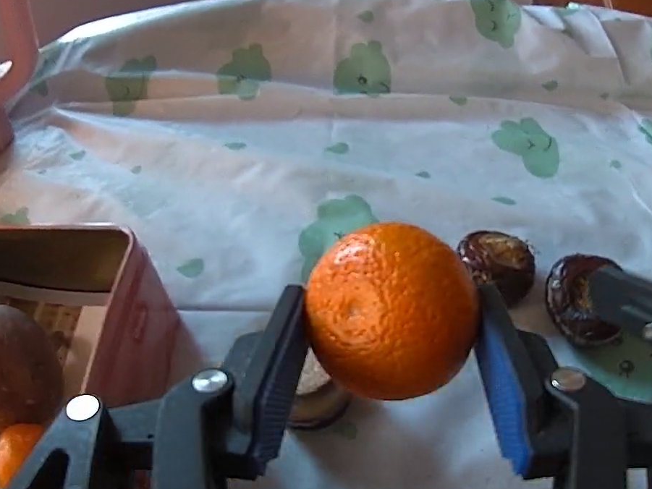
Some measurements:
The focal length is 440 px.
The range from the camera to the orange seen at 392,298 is 9.7 cm.
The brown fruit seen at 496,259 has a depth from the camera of 17.6 cm.
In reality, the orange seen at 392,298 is 4.2 cm wide.
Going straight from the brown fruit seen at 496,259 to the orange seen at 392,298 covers 9.0 cm.
